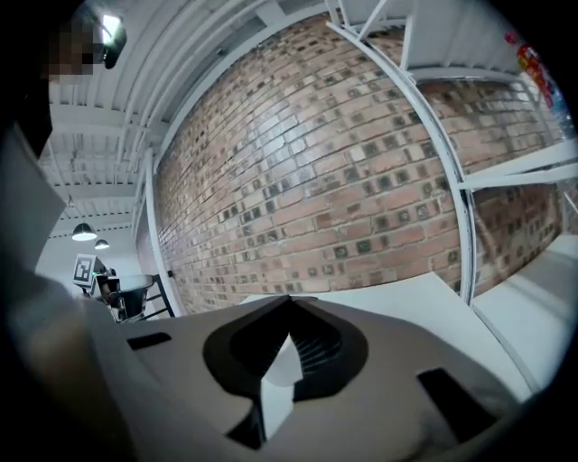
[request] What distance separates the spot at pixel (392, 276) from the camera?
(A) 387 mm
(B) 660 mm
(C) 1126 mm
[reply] A
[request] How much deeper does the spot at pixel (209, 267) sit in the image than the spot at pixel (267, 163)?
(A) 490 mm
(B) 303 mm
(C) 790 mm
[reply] B
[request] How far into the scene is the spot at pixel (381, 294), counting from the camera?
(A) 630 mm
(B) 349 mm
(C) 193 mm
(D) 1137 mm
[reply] B
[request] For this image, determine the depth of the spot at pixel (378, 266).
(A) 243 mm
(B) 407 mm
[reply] B
